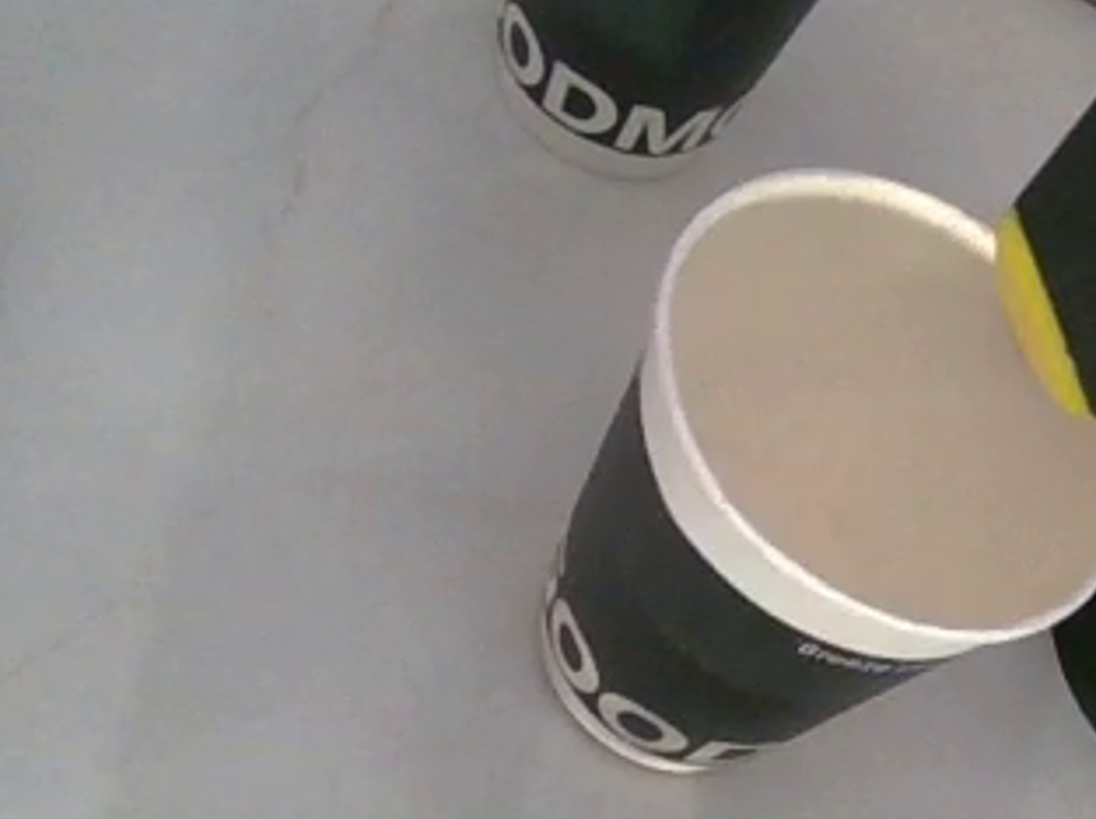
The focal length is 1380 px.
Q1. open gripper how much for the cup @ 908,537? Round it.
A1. 9 centimeters

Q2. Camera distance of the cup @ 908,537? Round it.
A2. 21 centimeters

